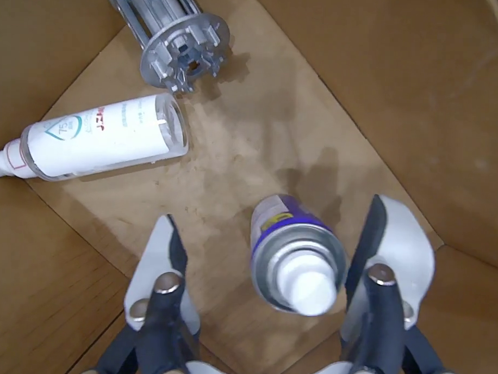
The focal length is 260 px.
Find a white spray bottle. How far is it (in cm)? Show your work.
Pixel: (99, 138)
Edges: (76, 113), (89, 175)
Apparent size = sqrt((89 - 76)**2 + (175 - 113)**2) = 63 px
True size ~ 4.0 cm
Depth = focal length * true size / apparent size = 260 * 4.0 / 63 = 16.5 cm
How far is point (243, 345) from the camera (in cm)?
22.6
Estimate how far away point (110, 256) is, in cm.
20.7
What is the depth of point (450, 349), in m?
0.157
